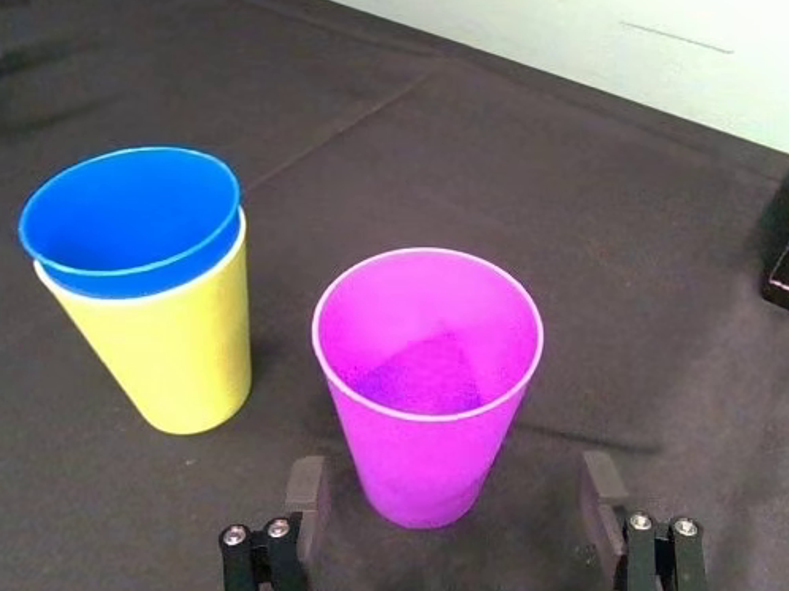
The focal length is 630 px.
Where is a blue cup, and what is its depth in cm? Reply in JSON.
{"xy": [132, 211], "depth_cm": 22.2}
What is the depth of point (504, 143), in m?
0.405
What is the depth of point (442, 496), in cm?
19.5
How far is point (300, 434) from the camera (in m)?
0.243
